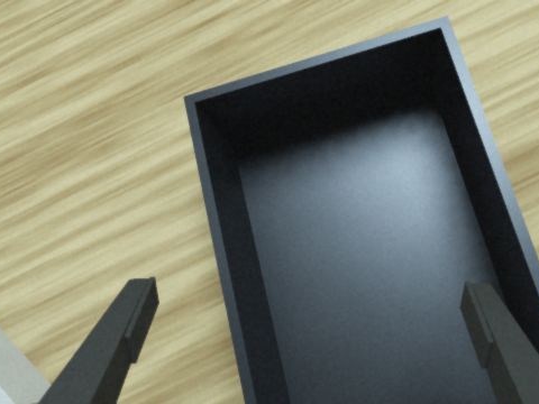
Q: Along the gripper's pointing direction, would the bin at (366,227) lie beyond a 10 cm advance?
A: no
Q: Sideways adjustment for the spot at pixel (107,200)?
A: left by 9.1 cm
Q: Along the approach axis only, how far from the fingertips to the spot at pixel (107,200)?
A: 10.2 cm
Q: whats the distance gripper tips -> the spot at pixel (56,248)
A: 15.1 cm
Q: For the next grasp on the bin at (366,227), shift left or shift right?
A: right
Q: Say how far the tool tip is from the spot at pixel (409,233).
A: 8.7 cm
